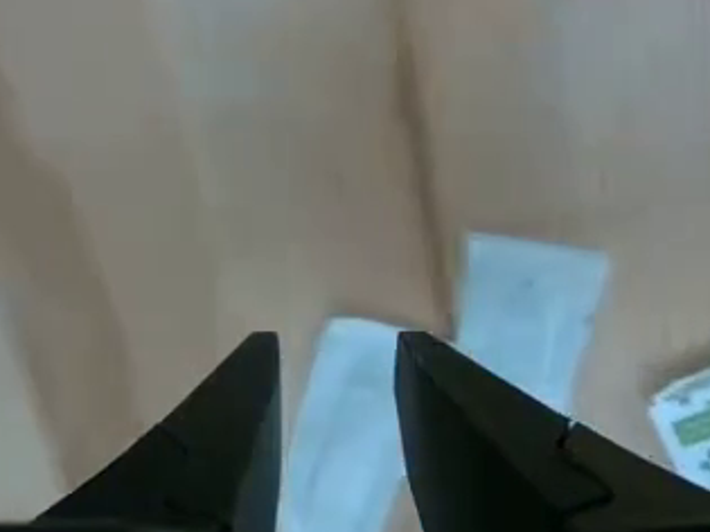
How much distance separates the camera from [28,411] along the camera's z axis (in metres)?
0.141

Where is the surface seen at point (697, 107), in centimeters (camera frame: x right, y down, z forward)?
(5.1, -2.4, 11.5)

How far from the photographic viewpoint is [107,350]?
0.135 m

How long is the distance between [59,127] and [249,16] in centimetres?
3.9

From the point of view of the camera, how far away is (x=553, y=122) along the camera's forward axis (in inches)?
4.61

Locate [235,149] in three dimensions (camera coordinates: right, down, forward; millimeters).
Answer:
(-20, -20, 122)

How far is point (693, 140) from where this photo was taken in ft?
0.382

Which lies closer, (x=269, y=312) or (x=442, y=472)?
(x=442, y=472)

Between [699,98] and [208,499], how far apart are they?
9.5 cm

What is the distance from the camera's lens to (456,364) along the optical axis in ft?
0.313

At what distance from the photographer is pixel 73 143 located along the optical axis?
0.124 meters

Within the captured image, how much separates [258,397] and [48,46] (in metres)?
0.076

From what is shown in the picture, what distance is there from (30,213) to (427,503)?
86 millimetres

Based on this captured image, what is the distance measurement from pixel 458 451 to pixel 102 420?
3.34 inches

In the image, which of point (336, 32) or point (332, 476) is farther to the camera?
point (332, 476)

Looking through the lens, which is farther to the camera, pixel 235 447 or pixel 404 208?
pixel 404 208

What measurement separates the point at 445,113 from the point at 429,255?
0.077ft

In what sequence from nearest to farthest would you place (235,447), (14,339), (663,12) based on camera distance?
(235,447)
(663,12)
(14,339)

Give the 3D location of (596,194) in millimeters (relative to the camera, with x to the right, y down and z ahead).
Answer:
(38, -11, 120)

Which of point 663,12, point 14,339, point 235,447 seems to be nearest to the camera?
point 235,447

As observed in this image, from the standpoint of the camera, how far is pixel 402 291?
0.417 feet

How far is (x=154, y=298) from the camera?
0.430 feet

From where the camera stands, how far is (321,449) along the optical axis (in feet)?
0.450
